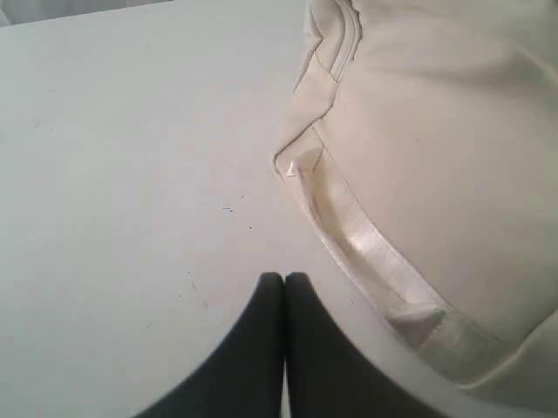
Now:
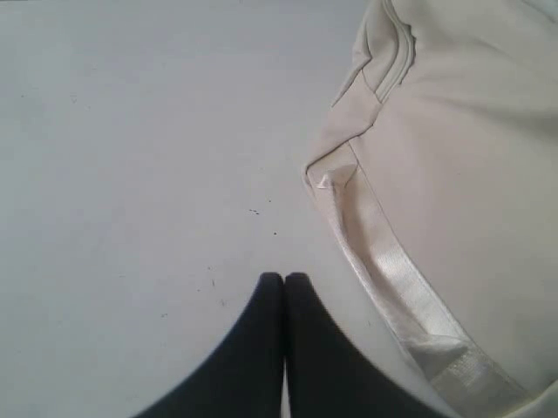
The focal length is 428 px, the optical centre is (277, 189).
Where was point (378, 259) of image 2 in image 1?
[352, 238]
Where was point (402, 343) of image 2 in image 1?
[384, 317]
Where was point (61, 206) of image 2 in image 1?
[32, 232]
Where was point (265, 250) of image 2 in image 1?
[242, 245]
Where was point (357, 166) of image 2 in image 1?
[323, 149]
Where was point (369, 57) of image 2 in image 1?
[320, 38]
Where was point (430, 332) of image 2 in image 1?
[408, 301]
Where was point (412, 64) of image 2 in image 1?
[361, 38]
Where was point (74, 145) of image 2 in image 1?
[39, 169]
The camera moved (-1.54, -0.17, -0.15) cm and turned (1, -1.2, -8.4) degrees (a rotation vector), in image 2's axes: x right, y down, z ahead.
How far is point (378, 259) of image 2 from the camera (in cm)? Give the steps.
Same point in image 1: (352, 238)
Lens distortion: small
With the camera's turn undone = (352, 238) rotated by (-1, 1.2, 8.4) degrees = (353, 257)
Shift in x = 353 - 378 = -25 px
Pixels from centre = 353 - 277 = 76 px
Depth = (focal length * move right - pixels from centre * move ahead) / shift = (428 * (-1.54) - 76 * (-0.15)) / (-25) = (-659.12 - (-11.4)) / (-25) = -647.72 / (-25) = 25.9 cm
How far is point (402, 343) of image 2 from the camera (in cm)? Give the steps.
Same point in image 1: (384, 317)
Lens distortion: small
With the camera's turn undone = (384, 317) rotated by (-1, 1.2, 8.4) degrees = (374, 341)
Shift in x = 374 - 402 = -28 px
Pixels from centre = 374 - 277 = 97 px
Depth = (focal length * move right - pixels from centre * move ahead) / shift = (428 * (-1.54) - 97 * (-0.15)) / (-28) = (-659.12 - (-14.55)) / (-28) = -644.57 / (-28) = 23.0 cm
